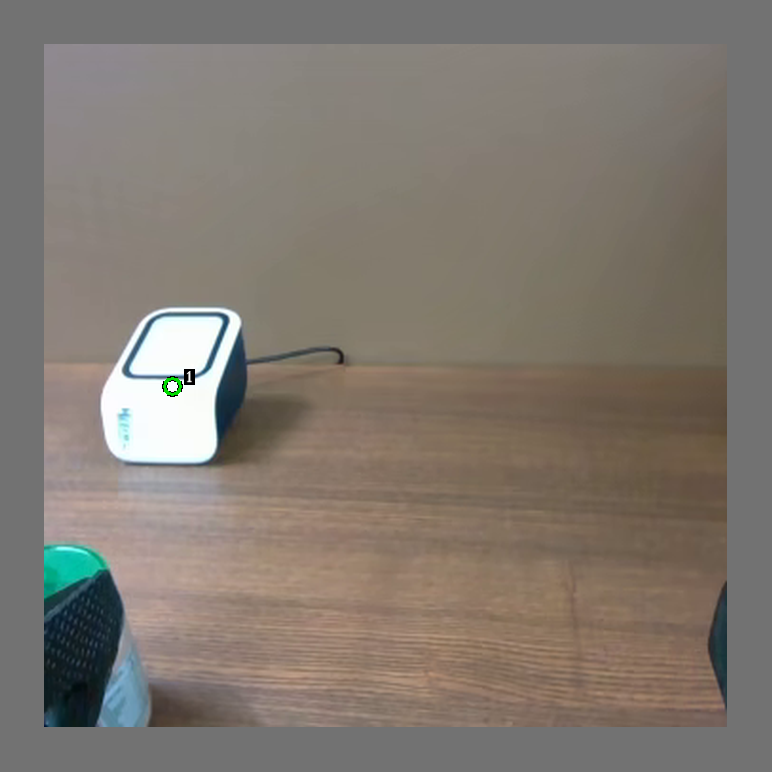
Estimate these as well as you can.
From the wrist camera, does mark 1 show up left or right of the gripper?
left

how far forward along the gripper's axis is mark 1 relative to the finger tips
13.7 in

